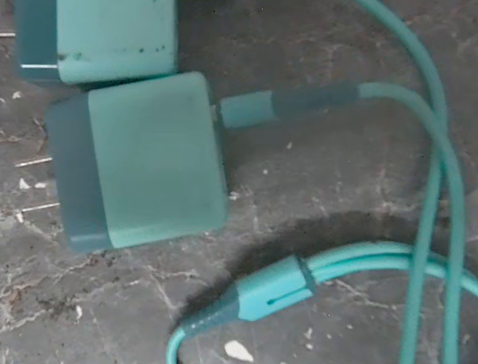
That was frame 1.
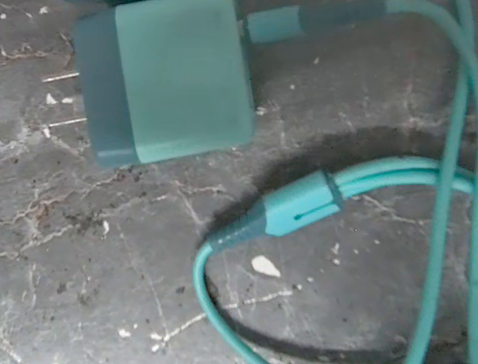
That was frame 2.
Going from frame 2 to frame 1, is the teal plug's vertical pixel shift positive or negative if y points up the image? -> Negative
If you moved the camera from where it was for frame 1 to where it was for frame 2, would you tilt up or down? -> Down
